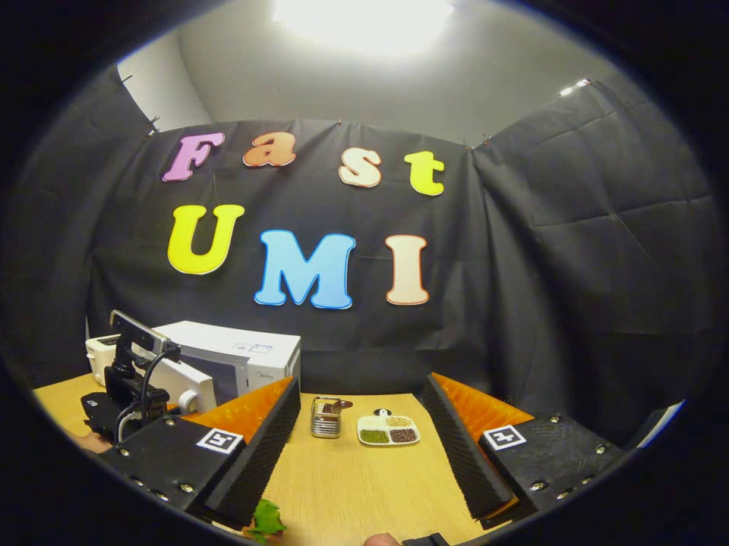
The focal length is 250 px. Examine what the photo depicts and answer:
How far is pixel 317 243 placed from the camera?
0.857 m

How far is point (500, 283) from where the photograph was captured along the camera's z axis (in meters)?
0.810

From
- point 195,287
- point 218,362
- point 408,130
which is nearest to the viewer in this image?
point 218,362

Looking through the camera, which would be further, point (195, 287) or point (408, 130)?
point (408, 130)

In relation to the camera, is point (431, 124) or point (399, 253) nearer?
point (399, 253)

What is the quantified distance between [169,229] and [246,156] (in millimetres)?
478

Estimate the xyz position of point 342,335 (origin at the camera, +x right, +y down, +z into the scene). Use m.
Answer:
(-0.077, 0.247, 0.817)

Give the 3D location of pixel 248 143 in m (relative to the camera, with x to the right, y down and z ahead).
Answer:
(-0.520, -0.670, 0.865)

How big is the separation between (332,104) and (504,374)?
7.113ft

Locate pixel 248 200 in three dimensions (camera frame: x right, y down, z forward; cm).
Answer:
(-44.7, -32.1, 82.8)

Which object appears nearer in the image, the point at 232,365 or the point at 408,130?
the point at 232,365

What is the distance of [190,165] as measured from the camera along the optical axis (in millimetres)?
790

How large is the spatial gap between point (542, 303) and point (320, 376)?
823 mm

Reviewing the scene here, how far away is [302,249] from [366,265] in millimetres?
238

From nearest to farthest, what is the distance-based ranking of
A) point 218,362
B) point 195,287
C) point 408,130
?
point 218,362
point 195,287
point 408,130

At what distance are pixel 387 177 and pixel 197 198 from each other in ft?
2.651

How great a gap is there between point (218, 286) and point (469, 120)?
1.814 m

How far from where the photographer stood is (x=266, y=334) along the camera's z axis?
678mm

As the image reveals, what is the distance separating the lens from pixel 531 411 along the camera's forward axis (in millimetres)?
553

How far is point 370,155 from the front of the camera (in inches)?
38.27

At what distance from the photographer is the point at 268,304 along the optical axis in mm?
788

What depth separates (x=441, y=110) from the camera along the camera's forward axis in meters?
1.296

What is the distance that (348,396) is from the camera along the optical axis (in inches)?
29.52
